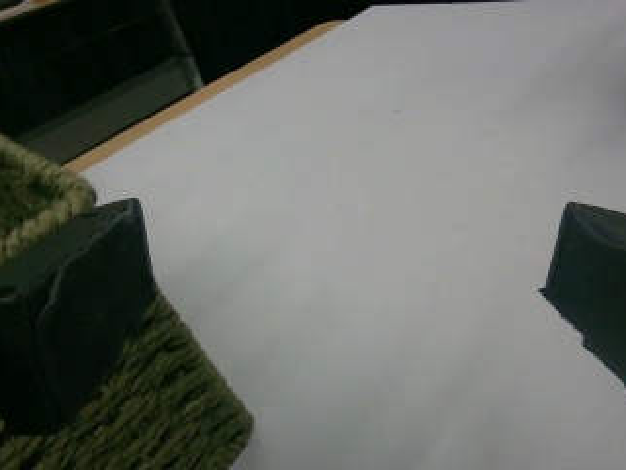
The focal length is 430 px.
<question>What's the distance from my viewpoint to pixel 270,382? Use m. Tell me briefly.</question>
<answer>Its depth is about 0.187 m.</answer>
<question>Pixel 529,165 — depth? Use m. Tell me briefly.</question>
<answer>Pixel 529,165 sits about 0.265 m away.</answer>
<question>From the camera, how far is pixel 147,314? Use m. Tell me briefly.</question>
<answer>The camera is 0.116 m from pixel 147,314.</answer>
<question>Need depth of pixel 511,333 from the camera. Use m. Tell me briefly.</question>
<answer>0.179 m from the camera.</answer>
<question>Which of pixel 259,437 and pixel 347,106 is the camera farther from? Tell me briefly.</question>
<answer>Probably pixel 347,106.</answer>
